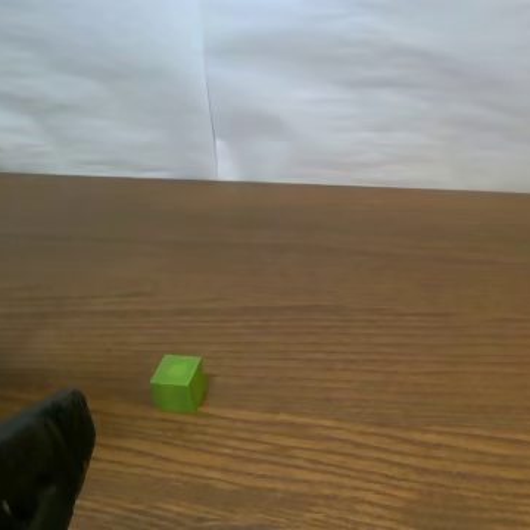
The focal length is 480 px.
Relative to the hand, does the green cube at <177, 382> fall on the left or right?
left
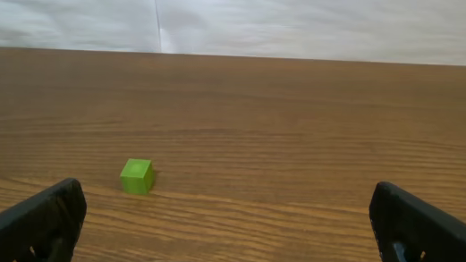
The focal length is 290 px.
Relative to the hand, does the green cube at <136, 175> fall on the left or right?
left
